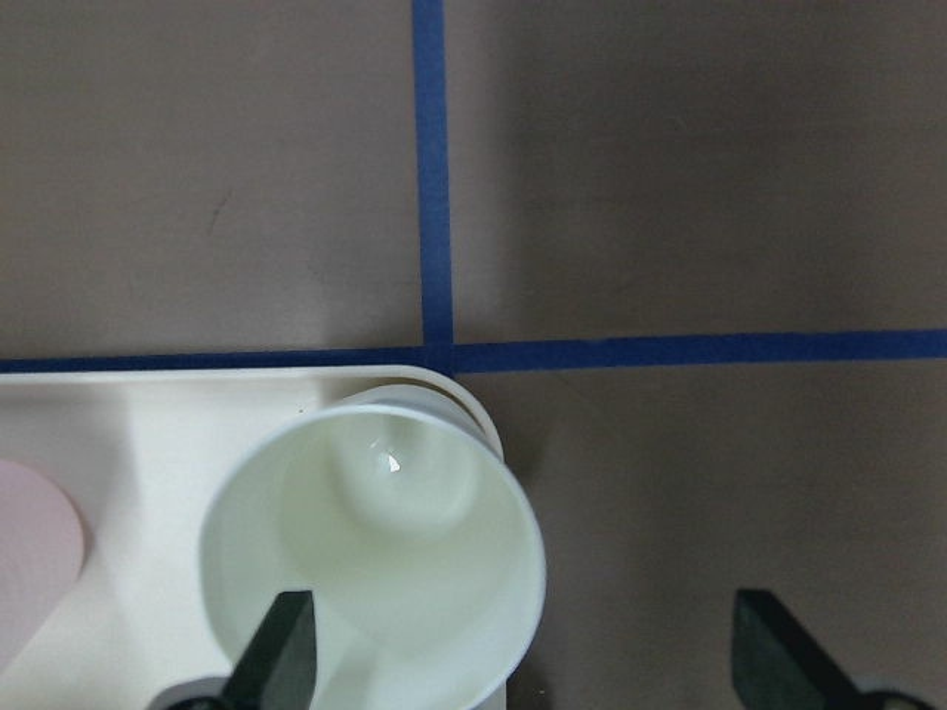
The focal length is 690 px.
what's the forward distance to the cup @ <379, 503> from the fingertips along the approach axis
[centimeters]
7 cm
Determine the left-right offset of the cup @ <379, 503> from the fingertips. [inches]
left 2 in
